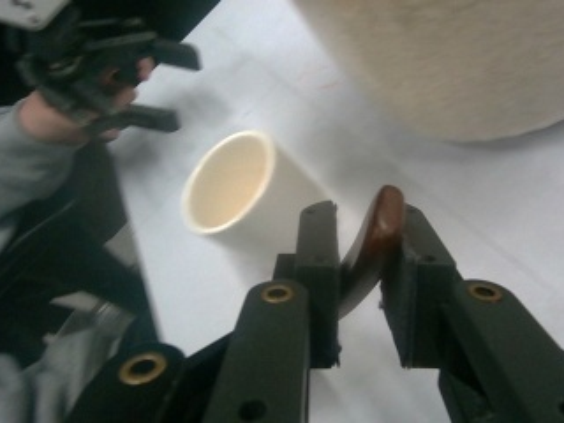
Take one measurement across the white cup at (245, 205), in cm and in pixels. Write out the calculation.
Real span ≈ 5.5 cm
Opposite edges: (224, 242), (279, 150)
Apparent span = √((279 − 224)² + (242 − 150)²) = 107 px
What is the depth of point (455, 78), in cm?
15.2
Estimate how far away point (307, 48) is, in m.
0.350
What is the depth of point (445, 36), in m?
0.135
